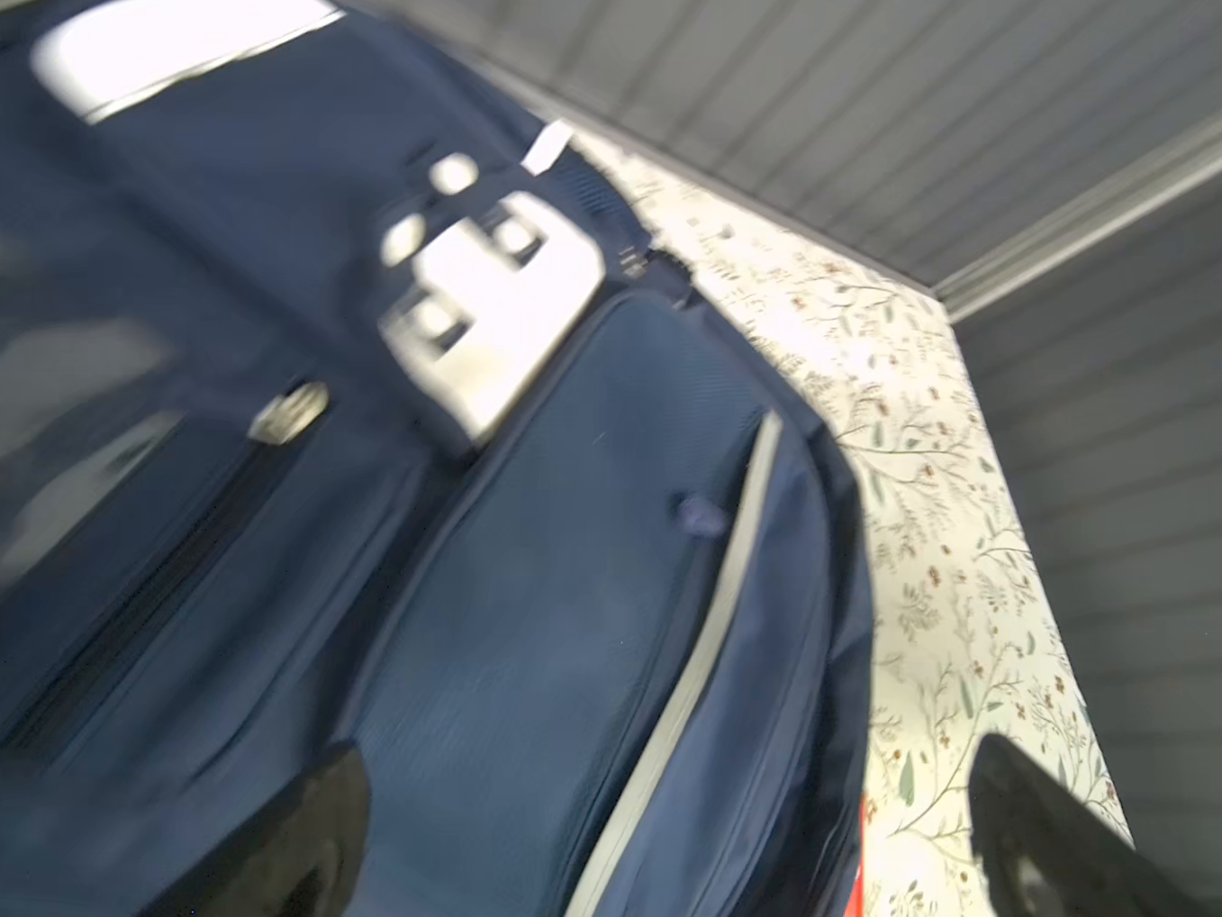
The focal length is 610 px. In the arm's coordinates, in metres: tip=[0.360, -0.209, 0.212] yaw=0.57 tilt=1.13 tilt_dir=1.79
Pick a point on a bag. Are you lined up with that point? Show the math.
Bag: at (295, 444)
Where the gripper would land, going straight down: (425, 796)
Gap right in the image ≈ -0.057 m
Gap up in the image ≈ 0.087 m
Image right, in the arm's axes = (cos(yaw), sin(yaw)) = (cos(0.57), sin(0.57)) = (0.842, 0.540)
Image up, in the arm's axes = (-sin(yaw), cos(yaw)) = (-0.540, 0.842)
Move = gap right × image right + gap up × image up = -0.057 × (0.842, 0.540) + 0.087 × (-0.540, 0.842) = (-0.095, 0.042) m
Target = tip + move = (0.360, -0.209) + (-0.095, 0.042) = (0.265, -0.167) m
Length of the move = √((-0.095)² + 0.042²) = 0.104 m
Lined up (within 0.02 m)? 0.104 ≥ 0.02, so no
